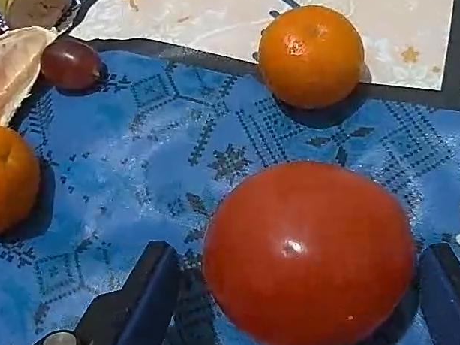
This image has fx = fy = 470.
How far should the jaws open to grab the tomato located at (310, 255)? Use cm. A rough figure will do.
5 cm.
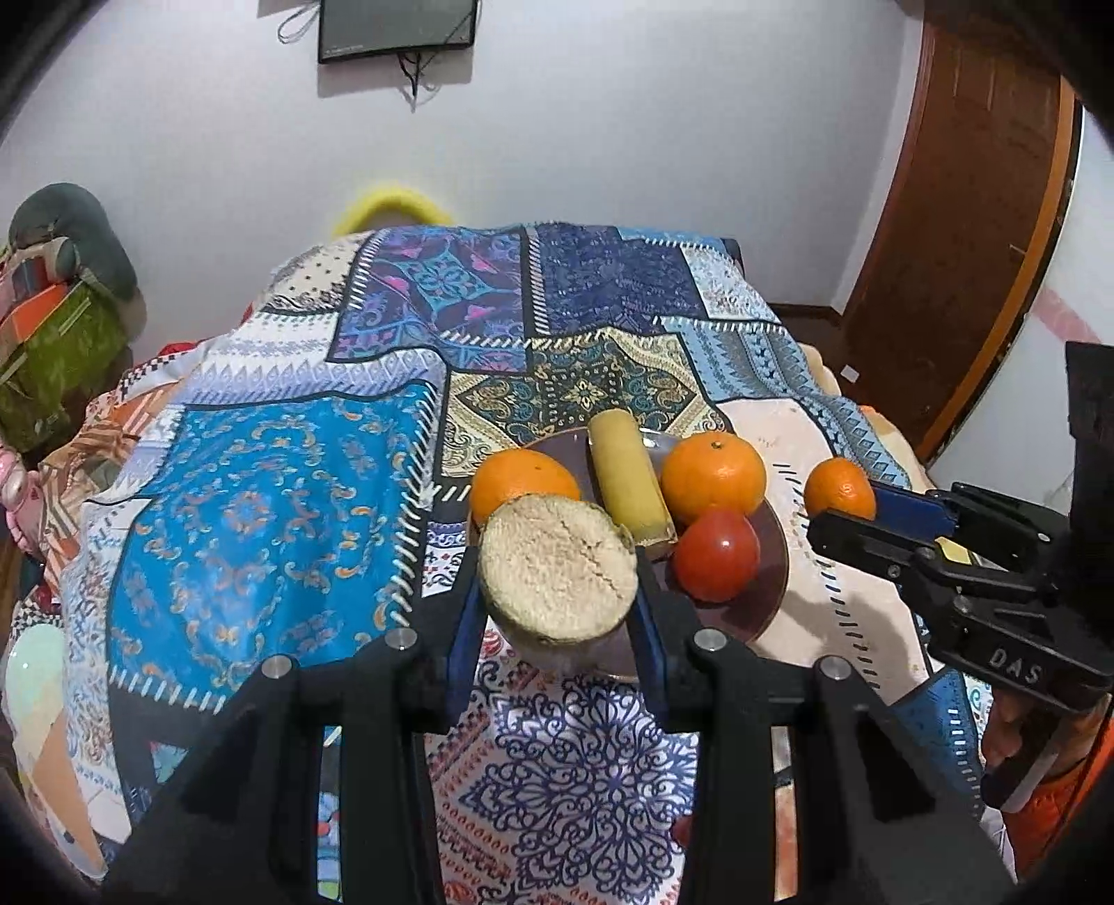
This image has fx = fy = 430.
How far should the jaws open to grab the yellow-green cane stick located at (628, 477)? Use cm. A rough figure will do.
4 cm.
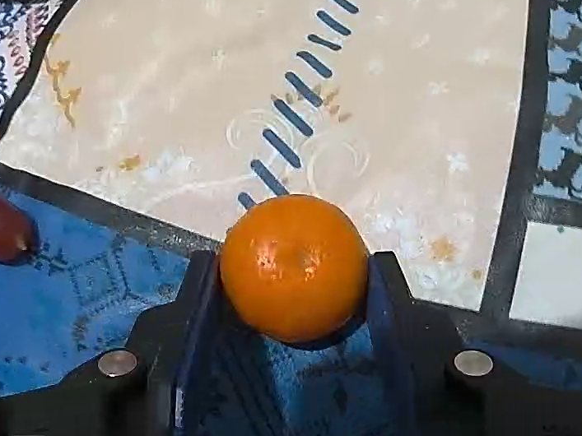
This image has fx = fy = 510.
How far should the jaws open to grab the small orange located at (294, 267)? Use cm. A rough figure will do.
3 cm.
